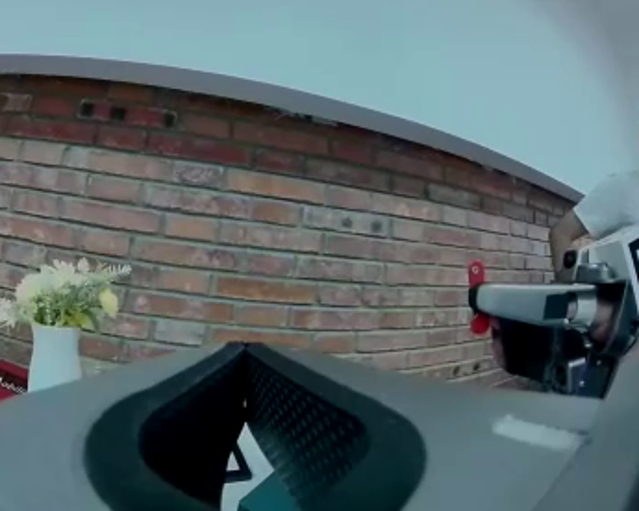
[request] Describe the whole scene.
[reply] A reddish-brown brick wall runs across the background beneath a pale, bluish upper area. A white vase of pale flowers stands at the left, and a silver and black mechanical device with a red part is at the right, near part of a person's arm. Dark gripper fingers with a textured inner surface fill the bottom of the view.
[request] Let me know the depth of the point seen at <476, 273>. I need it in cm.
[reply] 24.7
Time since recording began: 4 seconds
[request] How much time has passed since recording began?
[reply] 4 seconds have passed since recording began.
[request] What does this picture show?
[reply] It shows a close view past dark gripper fingers toward a brick wall, with a vase of flowers on the left and a mechanical device on the right.
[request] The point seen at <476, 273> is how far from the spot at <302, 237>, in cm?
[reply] 43.9
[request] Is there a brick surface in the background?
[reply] Yes, there is.
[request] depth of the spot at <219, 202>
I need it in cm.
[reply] 56.1
